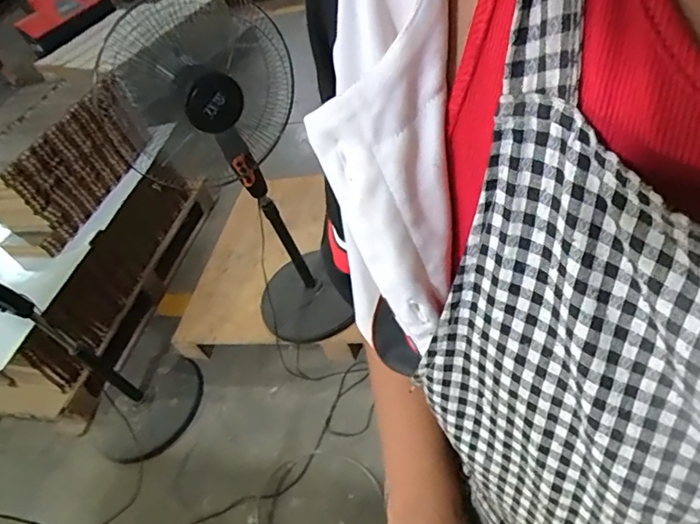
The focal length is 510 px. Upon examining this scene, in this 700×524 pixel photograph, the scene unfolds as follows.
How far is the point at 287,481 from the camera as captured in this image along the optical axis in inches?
56.59

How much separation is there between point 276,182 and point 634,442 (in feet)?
7.09

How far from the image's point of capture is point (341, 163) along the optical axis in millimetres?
224

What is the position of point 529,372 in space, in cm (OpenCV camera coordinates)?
(7.9, 4.8, 22.6)

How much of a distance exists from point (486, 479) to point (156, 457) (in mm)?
1595

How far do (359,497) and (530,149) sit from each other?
1362 mm

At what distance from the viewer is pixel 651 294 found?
0.17 metres

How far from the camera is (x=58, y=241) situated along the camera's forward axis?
1.87 meters

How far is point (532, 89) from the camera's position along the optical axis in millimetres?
180

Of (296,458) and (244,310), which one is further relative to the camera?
(244,310)

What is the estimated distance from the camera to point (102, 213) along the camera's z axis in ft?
6.41

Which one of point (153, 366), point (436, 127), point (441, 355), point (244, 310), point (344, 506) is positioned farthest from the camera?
point (153, 366)

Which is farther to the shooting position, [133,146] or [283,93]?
[133,146]

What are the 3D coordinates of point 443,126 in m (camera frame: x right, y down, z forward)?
(0.039, -0.057, 0.214)

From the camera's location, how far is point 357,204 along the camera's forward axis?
8.96 inches

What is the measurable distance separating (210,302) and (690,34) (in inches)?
73.44

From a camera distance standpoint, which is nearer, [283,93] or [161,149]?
[283,93]

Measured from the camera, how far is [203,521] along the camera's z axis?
4.793 ft

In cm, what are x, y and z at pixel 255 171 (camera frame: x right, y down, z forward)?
(-24.5, -23.5, 133.4)

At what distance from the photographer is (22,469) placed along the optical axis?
71.72 inches

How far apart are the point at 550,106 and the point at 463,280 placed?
8.7 centimetres

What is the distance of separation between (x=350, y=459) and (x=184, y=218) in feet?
4.77

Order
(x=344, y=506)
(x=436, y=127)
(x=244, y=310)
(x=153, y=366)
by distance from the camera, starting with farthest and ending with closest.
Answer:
1. (x=153, y=366)
2. (x=244, y=310)
3. (x=344, y=506)
4. (x=436, y=127)
